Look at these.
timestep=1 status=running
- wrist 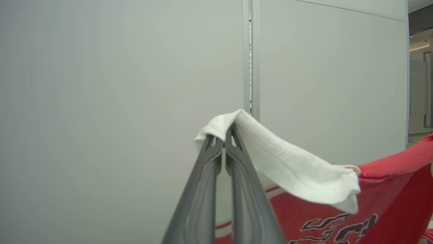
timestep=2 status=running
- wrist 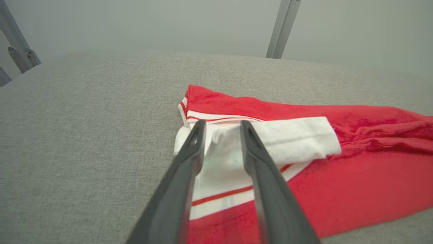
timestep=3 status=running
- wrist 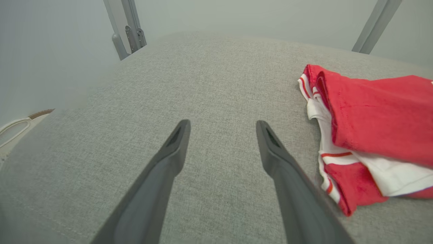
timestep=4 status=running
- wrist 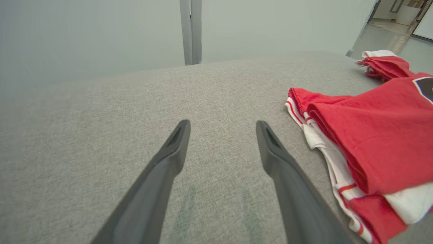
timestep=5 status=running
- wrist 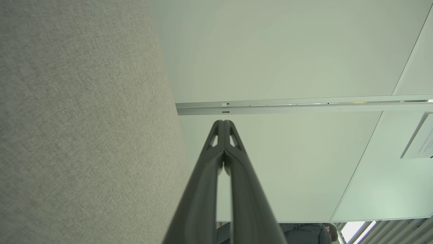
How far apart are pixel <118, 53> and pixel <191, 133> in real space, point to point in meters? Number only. 0.684
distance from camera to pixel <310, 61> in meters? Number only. 0.613
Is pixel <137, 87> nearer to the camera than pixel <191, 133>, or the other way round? pixel <137, 87>
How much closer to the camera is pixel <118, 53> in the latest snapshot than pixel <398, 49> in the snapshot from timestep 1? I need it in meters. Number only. 0.708
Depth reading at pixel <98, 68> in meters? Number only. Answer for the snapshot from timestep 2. 0.286
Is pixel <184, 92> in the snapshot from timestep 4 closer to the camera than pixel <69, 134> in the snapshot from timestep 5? No
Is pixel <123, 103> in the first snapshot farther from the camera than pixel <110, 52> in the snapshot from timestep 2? Yes
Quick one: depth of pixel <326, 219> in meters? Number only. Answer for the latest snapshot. 1.136
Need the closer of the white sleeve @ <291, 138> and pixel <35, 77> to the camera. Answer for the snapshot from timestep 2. white sleeve @ <291, 138>
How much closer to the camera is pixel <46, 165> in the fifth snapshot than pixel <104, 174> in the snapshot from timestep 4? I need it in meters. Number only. 0.025
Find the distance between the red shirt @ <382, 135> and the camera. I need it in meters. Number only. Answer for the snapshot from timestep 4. 0.168
